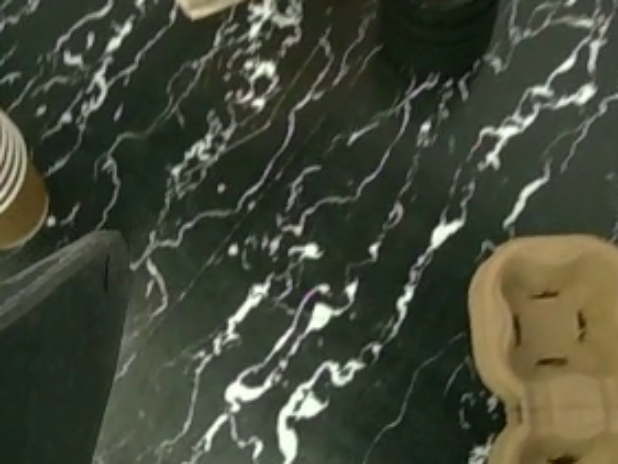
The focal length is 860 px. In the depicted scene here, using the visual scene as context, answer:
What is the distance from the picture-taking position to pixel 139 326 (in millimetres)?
633

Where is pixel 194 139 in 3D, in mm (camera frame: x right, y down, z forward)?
(-87, -72, 669)

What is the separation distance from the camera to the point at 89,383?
5.29 inches

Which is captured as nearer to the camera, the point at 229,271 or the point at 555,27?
the point at 229,271

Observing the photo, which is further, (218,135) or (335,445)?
(218,135)

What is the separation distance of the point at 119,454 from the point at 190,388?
2.43 inches

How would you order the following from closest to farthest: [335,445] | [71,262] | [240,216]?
[71,262] < [335,445] < [240,216]

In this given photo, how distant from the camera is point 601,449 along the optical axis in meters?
0.550

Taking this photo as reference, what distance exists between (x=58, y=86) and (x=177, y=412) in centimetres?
26.8

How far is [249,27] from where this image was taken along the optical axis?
27.27 inches

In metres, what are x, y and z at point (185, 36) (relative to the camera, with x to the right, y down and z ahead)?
(-0.099, -0.158, 0.693)

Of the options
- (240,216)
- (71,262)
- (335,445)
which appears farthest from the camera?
(240,216)

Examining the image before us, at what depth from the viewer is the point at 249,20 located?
0.695 meters

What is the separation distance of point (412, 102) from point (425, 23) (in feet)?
0.288

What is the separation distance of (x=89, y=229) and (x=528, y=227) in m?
0.326

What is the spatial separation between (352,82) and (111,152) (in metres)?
0.194

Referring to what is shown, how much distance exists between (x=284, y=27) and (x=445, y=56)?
0.454ft

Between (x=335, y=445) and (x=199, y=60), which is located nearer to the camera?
(x=335, y=445)

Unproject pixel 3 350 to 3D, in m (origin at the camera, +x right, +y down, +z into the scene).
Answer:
(-0.035, 0.013, 0.105)

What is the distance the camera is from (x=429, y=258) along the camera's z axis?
637mm

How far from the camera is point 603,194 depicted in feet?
2.110

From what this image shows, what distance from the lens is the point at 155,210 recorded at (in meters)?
0.655

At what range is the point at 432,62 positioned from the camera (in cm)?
64.9
